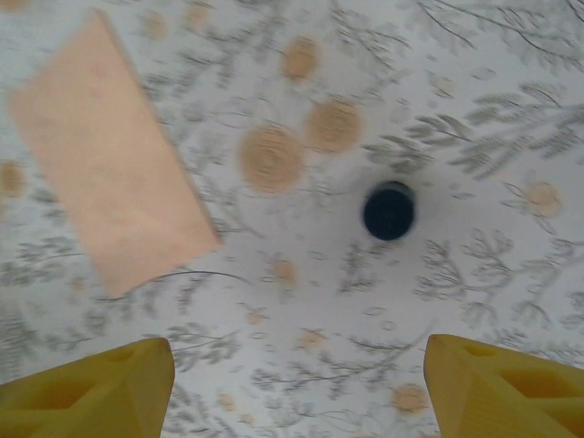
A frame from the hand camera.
Q: Would a person facing the camera need to reach to their left to get the envelope?
A: no
Q: If the left side of the image is trimmed away right up to the gripper, is the dark round cap at pixel x=388, y=212 removed?
A: no
Q: Is the strip of image to the left of the envelope narrower than the strip to its right?
A: yes
Q: In top-left-origin pixel coordinates, is the y of the envelope minus the y of the dark round cap at pixel x=388, y=212 positive or negative?
A: negative
